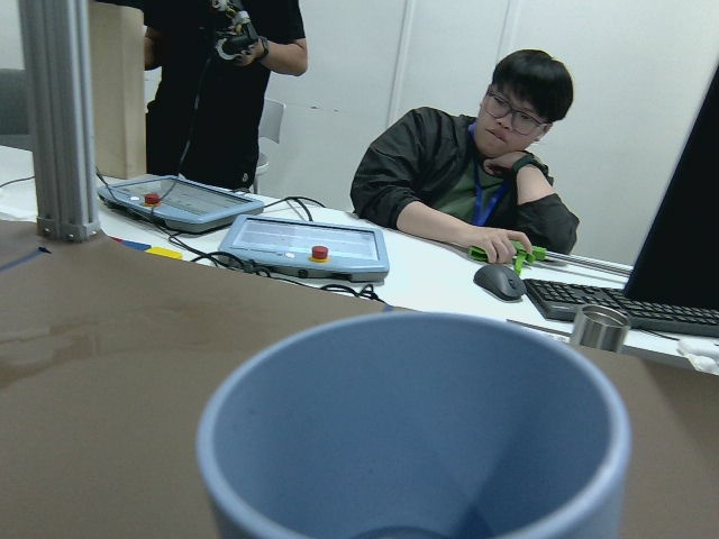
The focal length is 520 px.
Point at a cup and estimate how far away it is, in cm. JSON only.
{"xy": [408, 426], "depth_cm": 15.9}
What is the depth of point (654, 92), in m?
2.156
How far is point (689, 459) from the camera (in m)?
0.412
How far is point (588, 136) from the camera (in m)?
2.260
